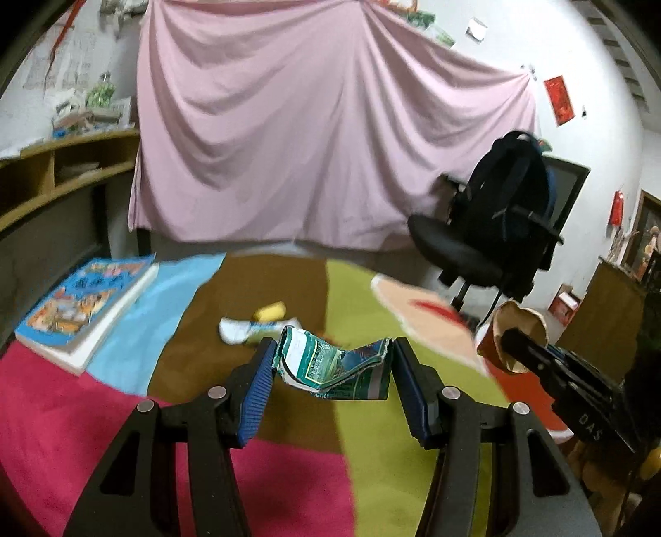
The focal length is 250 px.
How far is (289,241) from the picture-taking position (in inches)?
43.17

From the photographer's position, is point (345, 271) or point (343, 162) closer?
point (345, 271)

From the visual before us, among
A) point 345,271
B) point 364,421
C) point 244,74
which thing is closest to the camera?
point 364,421

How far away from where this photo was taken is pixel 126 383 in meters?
0.14

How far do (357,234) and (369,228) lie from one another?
6.3cm

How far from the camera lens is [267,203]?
967 mm

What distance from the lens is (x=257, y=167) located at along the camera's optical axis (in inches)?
34.71

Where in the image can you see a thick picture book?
[87,301]

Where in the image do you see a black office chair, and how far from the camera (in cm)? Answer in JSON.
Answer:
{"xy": [467, 252], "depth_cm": 70.0}

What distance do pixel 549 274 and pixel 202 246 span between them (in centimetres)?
240.6

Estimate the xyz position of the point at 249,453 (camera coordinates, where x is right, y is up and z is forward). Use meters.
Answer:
(-0.051, -0.109, 0.125)

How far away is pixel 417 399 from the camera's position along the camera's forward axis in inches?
2.90

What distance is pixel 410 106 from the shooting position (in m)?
0.84

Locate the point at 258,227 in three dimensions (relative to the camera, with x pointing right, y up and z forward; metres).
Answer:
(-0.306, 0.212, 1.014)

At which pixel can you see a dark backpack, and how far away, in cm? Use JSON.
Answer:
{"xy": [508, 181], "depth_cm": 59.6}

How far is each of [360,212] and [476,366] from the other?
2.903ft

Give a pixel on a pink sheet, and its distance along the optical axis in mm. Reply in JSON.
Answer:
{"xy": [322, 136], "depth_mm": 871}

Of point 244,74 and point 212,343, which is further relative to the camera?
point 244,74

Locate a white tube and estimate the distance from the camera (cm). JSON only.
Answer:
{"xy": [242, 329], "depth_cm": 21.5}

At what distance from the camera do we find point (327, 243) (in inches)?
43.16

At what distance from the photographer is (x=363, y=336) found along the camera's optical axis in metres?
0.26

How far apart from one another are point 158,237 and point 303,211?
69.1cm

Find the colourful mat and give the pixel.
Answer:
[103, 413]
